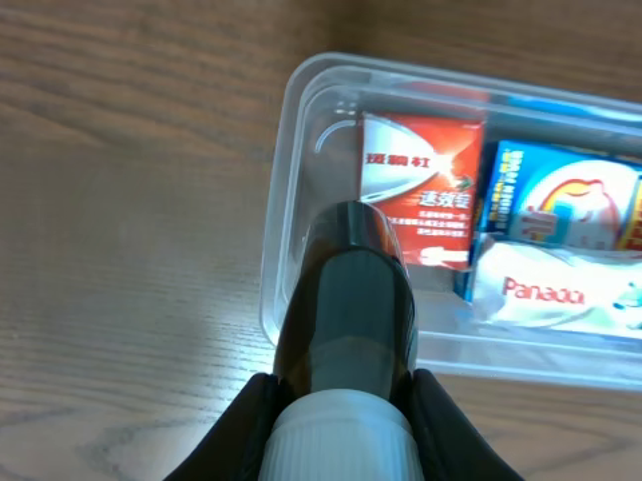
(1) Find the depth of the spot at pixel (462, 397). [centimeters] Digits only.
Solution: 31.7
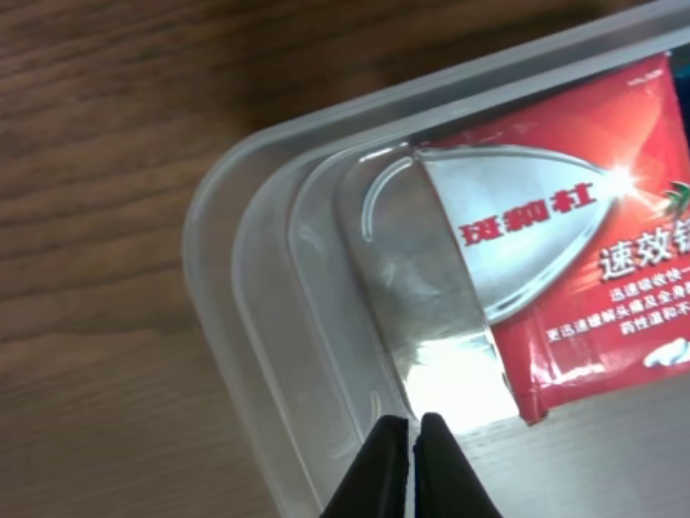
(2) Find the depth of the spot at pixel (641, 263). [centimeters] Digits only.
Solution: 13.2
